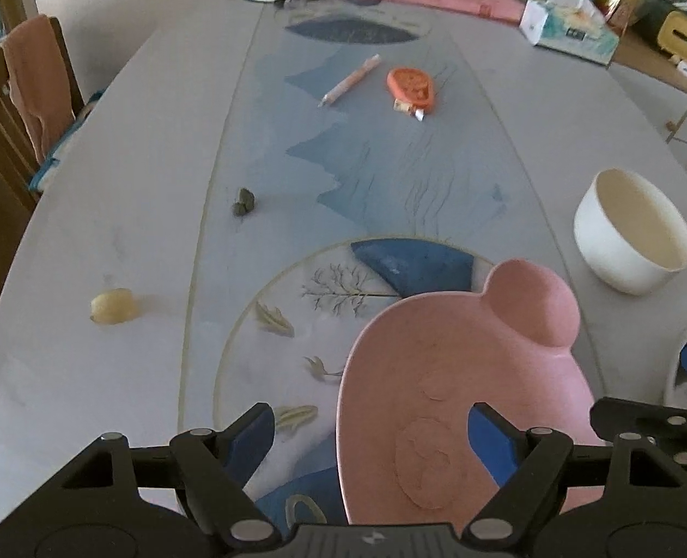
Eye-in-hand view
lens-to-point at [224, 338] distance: 10.0 in
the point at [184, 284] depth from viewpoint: 10.8 in
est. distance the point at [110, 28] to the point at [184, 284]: 36.9 in
